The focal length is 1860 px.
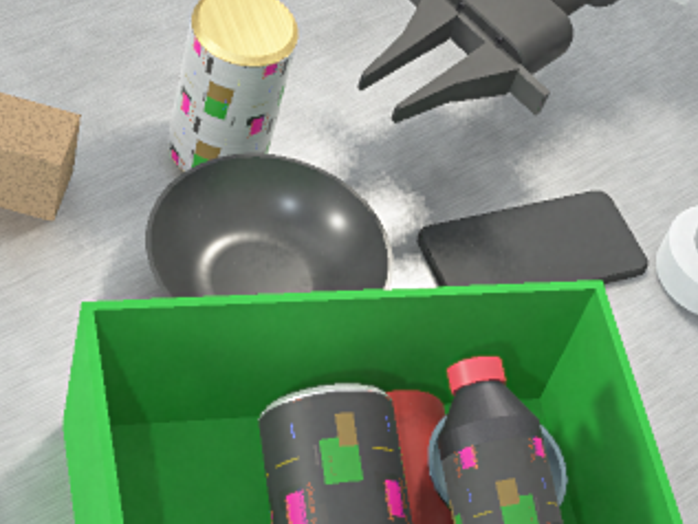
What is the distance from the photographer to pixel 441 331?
3.526 feet

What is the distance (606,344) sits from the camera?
1058mm

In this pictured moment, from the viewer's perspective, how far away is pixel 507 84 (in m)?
1.170

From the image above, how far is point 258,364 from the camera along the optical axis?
106.5 centimetres

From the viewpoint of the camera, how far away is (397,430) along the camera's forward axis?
1.016m

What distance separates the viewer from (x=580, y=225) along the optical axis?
124.9 cm

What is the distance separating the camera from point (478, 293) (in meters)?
1.051

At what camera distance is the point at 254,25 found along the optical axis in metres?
1.140

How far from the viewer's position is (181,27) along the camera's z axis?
1.296 meters
